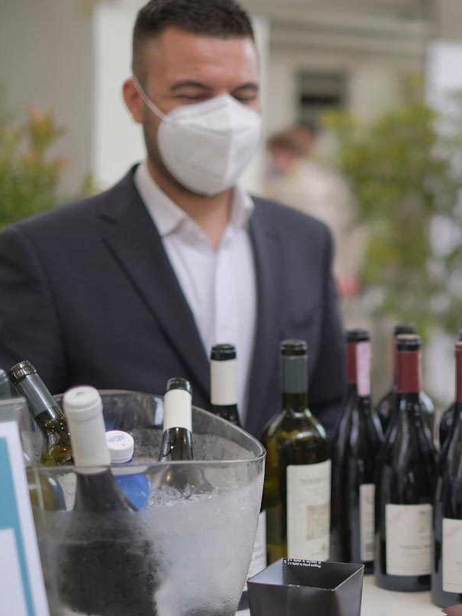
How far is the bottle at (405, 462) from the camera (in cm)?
161.5
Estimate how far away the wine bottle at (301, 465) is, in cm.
156.6
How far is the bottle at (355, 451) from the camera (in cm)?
168.2
